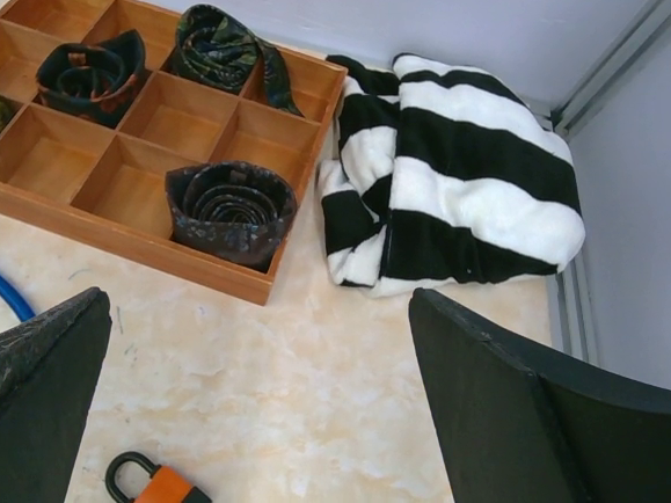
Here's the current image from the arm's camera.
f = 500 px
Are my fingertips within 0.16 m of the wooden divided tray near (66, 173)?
Nope
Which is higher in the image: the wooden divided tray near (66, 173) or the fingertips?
The wooden divided tray near (66, 173)
